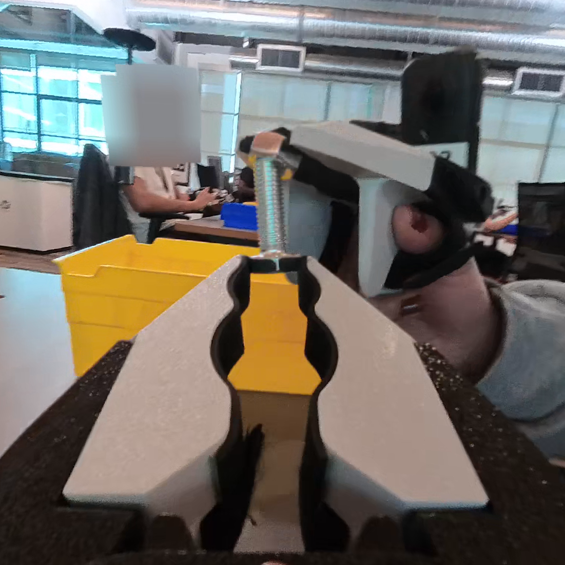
What is the distance between the camera and the spot at (478, 402), in millimetres? Format: JSON -> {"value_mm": 80}
Tell me the distance from the viewpoint to the spot at (295, 404). In millimetres, please. Format: JSON -> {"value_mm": 354}
Calculate the distance from the spot at (295, 404) to the spot at (478, 402). In millimetres, please. Format: JSON -> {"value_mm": 288}
The spot at (542, 311) to the spot at (274, 299), how far, in millimetres? Format: JSON -> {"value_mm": 186}
How far away does the spot at (180, 451) sit from the point where this was shot, in millimetres? Format: JSON -> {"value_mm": 68}
Tell me the distance between the camera and the spot at (274, 299). In millimetres, please. Format: JSON -> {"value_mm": 331}
Give the depth of the spot at (542, 311) relative to the camera. In millimetres, please. Format: JSON -> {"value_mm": 280}
